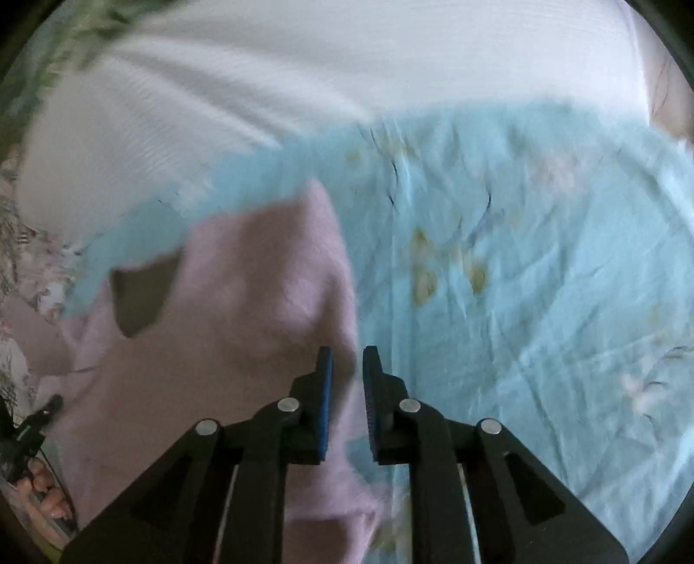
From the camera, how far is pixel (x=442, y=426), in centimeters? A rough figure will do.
about 6 cm

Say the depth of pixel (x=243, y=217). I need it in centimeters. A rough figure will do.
about 24 cm

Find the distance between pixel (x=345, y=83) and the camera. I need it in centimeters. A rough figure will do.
about 25 cm

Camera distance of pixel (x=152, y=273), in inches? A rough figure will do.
about 10 in

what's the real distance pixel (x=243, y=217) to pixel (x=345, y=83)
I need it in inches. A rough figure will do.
about 8 in

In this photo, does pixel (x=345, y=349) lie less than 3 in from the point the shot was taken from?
no

